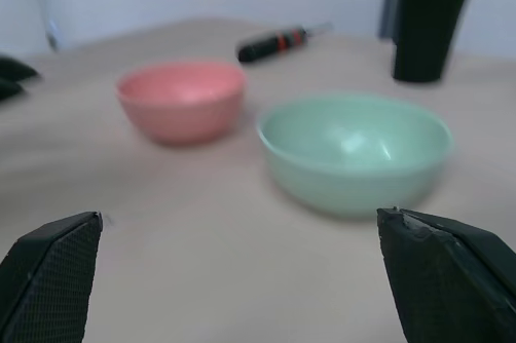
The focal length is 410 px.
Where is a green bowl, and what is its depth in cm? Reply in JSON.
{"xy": [349, 153], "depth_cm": 33.1}
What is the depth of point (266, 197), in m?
0.315
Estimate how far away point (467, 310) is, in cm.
6.5
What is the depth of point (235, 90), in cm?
35.9
